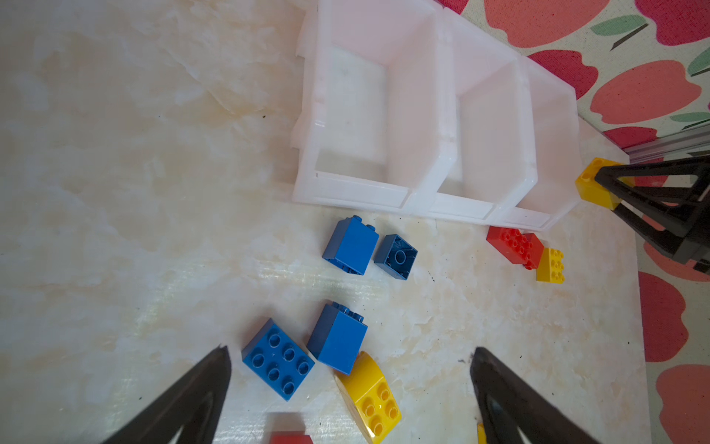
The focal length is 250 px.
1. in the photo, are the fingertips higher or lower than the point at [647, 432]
higher
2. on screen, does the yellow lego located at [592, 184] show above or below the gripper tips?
above
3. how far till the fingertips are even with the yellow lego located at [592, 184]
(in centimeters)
14.5cm
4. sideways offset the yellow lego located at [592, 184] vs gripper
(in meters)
right 0.214m
